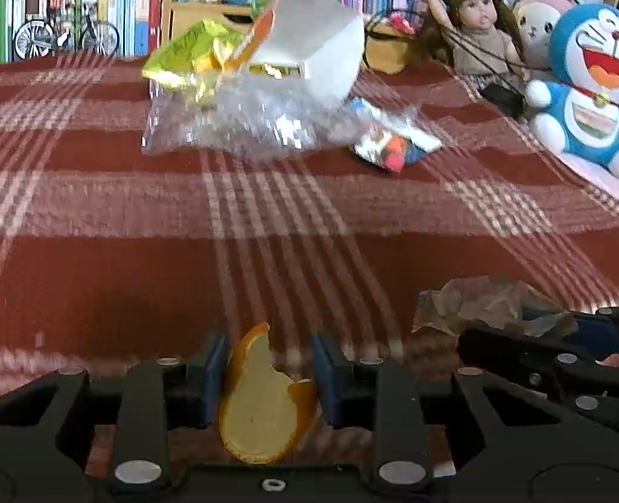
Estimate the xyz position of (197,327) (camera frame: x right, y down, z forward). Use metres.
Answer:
(-0.050, 0.035, 0.198)

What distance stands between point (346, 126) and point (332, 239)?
10.9 centimetres

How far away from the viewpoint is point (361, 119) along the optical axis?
0.355 meters

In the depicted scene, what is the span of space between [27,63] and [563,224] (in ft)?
2.231

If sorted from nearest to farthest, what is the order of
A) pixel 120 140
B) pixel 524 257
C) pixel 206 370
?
pixel 206 370
pixel 524 257
pixel 120 140

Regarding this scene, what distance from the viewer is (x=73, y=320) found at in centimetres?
18.4

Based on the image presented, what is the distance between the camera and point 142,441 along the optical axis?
65 millimetres

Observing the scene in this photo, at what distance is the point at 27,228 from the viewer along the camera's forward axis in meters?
0.225

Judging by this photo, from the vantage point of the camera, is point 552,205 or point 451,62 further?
point 451,62

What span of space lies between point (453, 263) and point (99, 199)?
228 mm

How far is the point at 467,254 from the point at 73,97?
0.401 m

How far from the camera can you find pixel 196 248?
24.3 cm

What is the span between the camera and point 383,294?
238mm

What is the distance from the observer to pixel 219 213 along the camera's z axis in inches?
10.85

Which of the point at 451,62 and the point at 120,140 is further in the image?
the point at 451,62

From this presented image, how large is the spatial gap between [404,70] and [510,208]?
42.6 centimetres

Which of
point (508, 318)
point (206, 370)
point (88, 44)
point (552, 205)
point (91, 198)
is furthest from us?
point (88, 44)

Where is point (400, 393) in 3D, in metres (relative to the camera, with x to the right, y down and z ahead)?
(0.018, 0.028, 0.085)

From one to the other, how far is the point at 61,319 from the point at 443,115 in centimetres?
50.4

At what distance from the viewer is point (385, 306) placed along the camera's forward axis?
0.231 m

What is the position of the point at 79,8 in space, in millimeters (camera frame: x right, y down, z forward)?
(-358, -384, 568)

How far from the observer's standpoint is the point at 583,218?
374mm

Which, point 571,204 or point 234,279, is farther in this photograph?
point 571,204
